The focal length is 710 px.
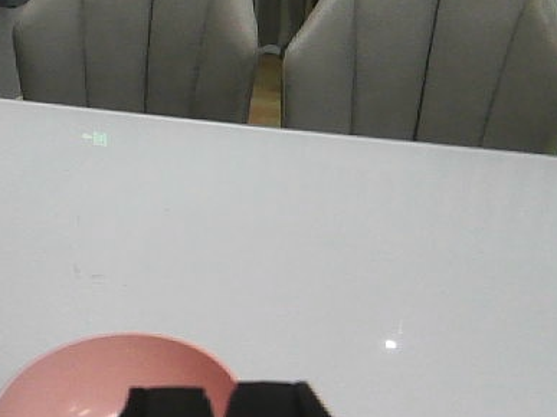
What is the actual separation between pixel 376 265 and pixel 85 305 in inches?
9.89

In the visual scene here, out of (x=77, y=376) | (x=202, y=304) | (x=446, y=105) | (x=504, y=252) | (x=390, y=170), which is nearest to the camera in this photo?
(x=77, y=376)

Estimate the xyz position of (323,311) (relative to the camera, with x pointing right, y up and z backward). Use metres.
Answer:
(0.035, -0.080, -0.557)

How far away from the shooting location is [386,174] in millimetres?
804

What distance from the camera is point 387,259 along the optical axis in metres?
0.637

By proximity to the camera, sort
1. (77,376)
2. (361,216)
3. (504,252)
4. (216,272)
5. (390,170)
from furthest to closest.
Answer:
(390,170)
(361,216)
(504,252)
(216,272)
(77,376)

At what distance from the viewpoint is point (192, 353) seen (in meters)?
0.411

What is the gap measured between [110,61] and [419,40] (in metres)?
0.588

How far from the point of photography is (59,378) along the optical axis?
392 mm

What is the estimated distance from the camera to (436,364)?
50.9cm

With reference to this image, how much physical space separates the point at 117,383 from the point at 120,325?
0.112 metres

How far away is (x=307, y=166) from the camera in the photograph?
816 millimetres

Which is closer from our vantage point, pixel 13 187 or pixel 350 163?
pixel 13 187

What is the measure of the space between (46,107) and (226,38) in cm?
44.3

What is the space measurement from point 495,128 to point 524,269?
659 millimetres

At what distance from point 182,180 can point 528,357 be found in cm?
39.1

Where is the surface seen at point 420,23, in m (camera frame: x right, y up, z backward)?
(0.244, 0.319, -1.288)

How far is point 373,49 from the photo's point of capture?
1.285 metres

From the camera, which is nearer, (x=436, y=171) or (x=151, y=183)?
(x=151, y=183)

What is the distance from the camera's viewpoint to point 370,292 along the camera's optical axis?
587mm

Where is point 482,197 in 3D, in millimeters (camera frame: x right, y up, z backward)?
(209, 10, -763)

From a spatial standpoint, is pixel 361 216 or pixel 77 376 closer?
pixel 77 376

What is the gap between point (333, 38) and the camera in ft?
4.096
